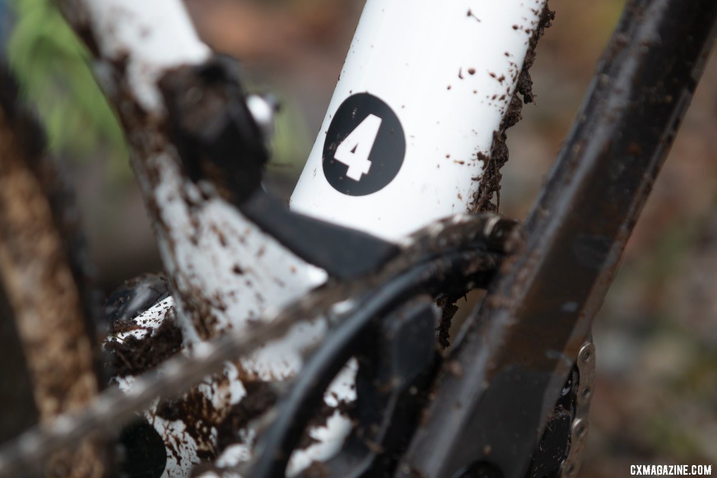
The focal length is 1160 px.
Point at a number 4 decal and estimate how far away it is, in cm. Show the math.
Position in the image: (358, 147)
Endpoints: (347, 176), (373, 114)
Size in the image = sqrt((373 - 347)^2 + (176 - 114)^2) = 67 px
True size: about 1.8 cm
Depth = focal length * true size / size in the image = 1160 * 1.8 / 67 = 31.2 cm
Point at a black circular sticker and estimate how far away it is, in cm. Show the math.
Position in the image: (363, 145)
Endpoints: (353, 195), (372, 94)
Size in the image = sqrt((372 - 353)^2 + (195 - 94)^2) = 103 px
True size: about 2.8 cm
Depth = focal length * true size / size in the image = 1160 * 2.8 / 103 = 31.5 cm
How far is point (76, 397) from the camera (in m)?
0.25
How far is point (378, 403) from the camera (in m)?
0.27
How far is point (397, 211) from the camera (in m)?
0.31
